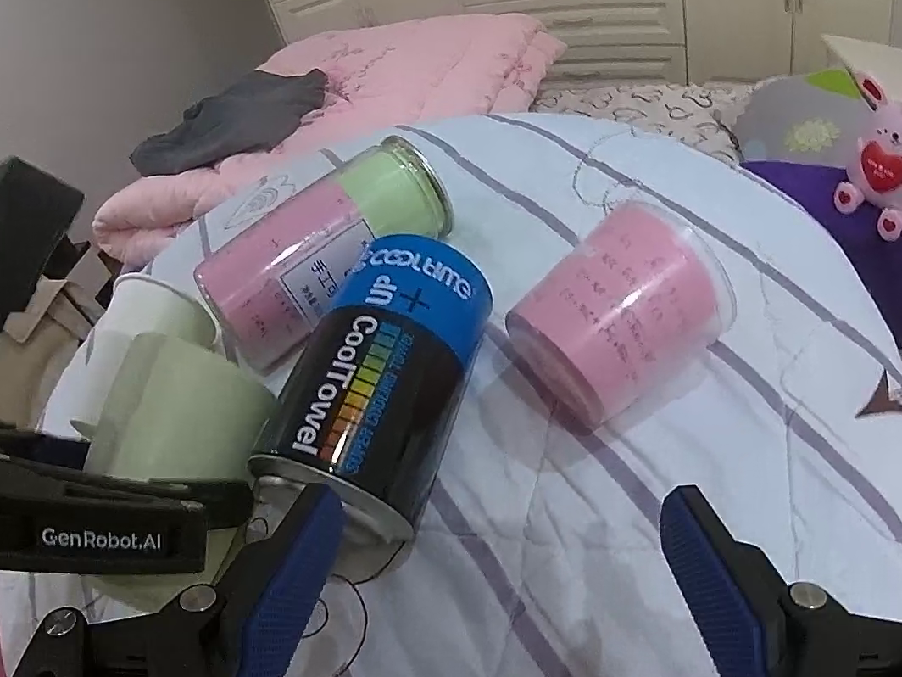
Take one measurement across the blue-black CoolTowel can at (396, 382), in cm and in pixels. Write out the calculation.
Physical size ≈ 5.9 cm
Edges: (308, 342), (457, 411)
Size in the image = √((457 - 308)² + (411 - 342)²) = 164 px
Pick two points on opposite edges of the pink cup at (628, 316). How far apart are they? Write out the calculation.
Physical size ≈ 5.8 cm
Edges: (571, 252), (676, 371)
Size in the image = √((676 - 571)² + (371 - 252)²) = 159 px
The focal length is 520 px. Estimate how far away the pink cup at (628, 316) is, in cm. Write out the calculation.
Distance = focal length × physical size / size in the image = 520 × 5.8 / 159 = 19.0 cm
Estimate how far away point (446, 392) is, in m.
0.187
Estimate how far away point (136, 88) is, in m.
2.034
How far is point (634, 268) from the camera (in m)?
0.176
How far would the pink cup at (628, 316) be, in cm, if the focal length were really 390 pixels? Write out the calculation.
Distance = focal length × physical size / size in the image = 390 × 5.8 / 159 = 14.2 cm
